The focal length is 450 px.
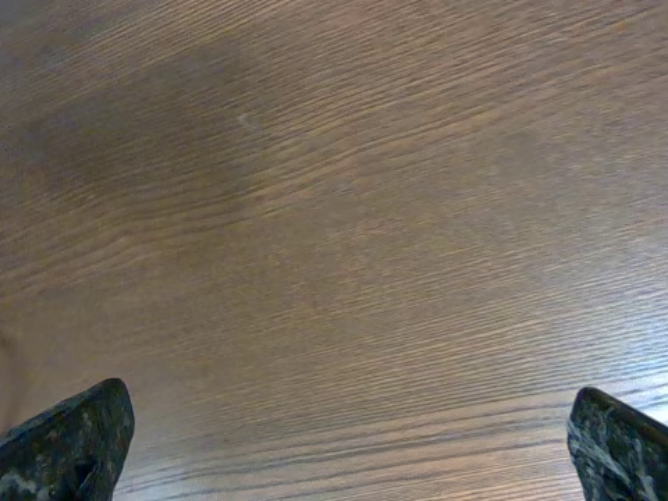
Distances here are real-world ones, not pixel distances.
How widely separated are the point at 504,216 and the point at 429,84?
8.0cm

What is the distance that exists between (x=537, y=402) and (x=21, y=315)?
0.326m

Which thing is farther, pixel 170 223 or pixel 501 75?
pixel 170 223

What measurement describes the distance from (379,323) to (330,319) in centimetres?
2.8

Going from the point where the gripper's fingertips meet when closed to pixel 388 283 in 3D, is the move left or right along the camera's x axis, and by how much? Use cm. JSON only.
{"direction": "right", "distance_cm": 2.7}

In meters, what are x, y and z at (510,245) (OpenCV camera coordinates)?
(0.093, -0.003, 0.233)

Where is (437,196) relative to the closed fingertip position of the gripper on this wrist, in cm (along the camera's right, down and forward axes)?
(5.2, -6.3, 14.5)

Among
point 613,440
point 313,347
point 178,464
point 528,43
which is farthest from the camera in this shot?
point 178,464

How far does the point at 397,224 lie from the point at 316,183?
51 millimetres

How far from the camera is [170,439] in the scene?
11.41 inches

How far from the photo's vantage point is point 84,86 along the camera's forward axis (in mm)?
282

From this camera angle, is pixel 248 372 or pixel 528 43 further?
pixel 248 372

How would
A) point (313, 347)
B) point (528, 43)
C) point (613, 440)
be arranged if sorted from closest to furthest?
point (613, 440), point (528, 43), point (313, 347)

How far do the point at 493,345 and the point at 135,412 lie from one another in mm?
225

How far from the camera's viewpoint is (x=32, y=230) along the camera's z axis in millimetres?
299

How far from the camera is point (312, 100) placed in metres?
0.250

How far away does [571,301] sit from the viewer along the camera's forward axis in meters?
0.228

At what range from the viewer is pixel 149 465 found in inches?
11.62

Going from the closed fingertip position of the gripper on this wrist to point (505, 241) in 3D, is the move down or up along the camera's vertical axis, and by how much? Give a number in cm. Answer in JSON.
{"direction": "up", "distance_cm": 3.9}

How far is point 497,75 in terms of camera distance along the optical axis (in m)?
0.227

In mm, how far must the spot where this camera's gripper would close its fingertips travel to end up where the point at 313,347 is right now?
170

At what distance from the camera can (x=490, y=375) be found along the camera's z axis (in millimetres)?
241

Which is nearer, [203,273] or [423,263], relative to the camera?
[423,263]

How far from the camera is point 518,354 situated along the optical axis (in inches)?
9.32

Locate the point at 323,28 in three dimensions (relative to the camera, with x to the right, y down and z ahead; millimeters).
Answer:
(-5, -121, 245)

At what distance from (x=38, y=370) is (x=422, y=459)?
25.6cm

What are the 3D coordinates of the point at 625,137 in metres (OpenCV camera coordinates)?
(0.145, -0.056, 0.216)
